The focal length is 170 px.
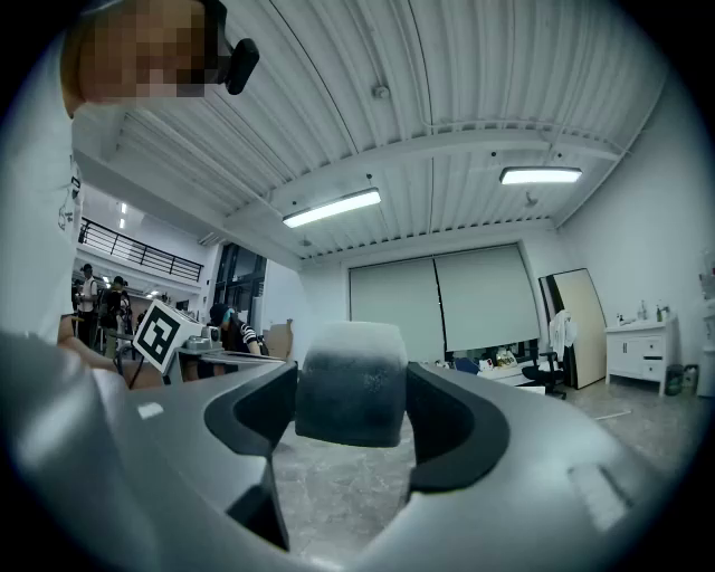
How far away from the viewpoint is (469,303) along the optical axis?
2761 millimetres

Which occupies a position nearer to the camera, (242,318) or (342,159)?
(342,159)

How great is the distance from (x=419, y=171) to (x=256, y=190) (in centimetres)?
203.6

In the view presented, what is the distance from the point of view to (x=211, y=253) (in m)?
6.523

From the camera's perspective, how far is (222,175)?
1.522 metres

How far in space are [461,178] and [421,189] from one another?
21.44 inches

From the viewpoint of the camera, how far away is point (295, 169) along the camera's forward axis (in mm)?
1640

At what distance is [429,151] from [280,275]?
4.177 meters

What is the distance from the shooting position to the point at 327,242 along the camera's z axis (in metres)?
3.326

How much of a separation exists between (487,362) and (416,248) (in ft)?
8.233

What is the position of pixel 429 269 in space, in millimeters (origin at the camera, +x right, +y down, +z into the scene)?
(1529, -239, 3212)

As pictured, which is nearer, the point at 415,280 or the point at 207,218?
the point at 207,218

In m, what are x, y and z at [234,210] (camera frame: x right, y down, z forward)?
(-1.809, -1.079, 2.139)

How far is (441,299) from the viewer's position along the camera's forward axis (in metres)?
2.974

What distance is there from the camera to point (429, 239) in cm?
305.2

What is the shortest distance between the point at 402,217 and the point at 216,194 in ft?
9.159

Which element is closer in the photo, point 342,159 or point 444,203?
point 342,159

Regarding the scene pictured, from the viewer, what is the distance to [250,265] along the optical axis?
17.843 feet

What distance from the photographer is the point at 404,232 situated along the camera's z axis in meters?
3.036

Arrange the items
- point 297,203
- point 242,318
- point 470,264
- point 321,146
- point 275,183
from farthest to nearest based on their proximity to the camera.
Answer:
1. point 242,318
2. point 470,264
3. point 297,203
4. point 275,183
5. point 321,146

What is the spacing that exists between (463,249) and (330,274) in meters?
2.844

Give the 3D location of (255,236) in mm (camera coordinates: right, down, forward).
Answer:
(-1777, -823, 2758)

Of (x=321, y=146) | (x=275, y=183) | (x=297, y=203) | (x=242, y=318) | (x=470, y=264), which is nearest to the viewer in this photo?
(x=321, y=146)
